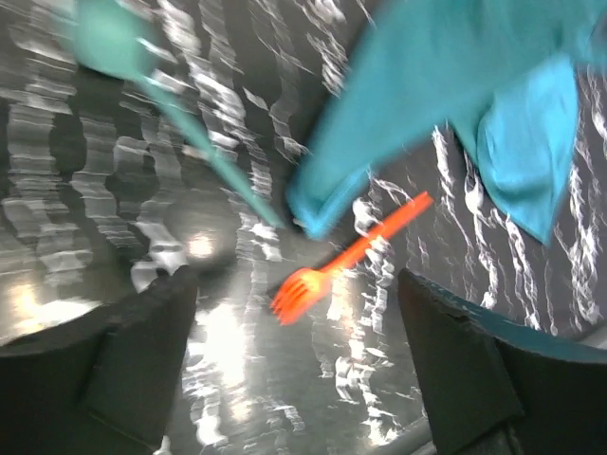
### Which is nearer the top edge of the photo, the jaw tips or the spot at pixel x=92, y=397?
the jaw tips

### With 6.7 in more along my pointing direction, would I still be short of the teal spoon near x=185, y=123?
no

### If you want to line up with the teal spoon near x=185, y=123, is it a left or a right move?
left

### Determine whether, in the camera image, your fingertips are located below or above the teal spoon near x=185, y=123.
below

